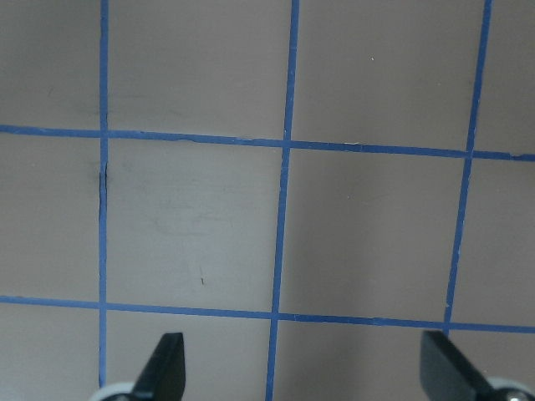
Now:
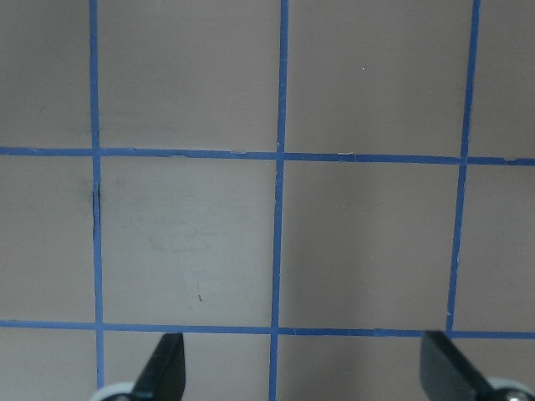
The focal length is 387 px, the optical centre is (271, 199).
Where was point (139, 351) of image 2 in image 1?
[141, 331]
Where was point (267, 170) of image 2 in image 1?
[273, 157]
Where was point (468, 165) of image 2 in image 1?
[473, 159]
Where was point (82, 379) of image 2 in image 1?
[84, 357]
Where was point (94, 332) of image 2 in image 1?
[97, 311]
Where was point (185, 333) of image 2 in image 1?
[187, 316]
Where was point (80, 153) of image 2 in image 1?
[88, 134]
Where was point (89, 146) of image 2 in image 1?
[98, 128]
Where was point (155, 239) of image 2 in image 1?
[160, 222]
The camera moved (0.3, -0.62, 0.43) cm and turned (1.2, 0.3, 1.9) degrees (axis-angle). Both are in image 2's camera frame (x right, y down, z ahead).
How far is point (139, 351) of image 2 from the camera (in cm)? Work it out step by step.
Match in image 1: (141, 331)
Lens distortion: small
Corrected for the turn = (141, 331) rotated by (-1.2, -0.3, -1.9) degrees = (142, 345)
Shift in y = 345 - 351 = -6 px, too small to triangulate
Depth by eye ≈ 53.4 cm
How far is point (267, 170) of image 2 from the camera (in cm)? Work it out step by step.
Match in image 1: (273, 157)
Lens distortion: small
Corrected for the turn = (273, 157) rotated by (-1.2, -0.3, -1.9) degrees = (270, 165)
Shift in y = 165 - 170 = -5 px, too small to triangulate
Depth by eye ≈ 50.8 cm
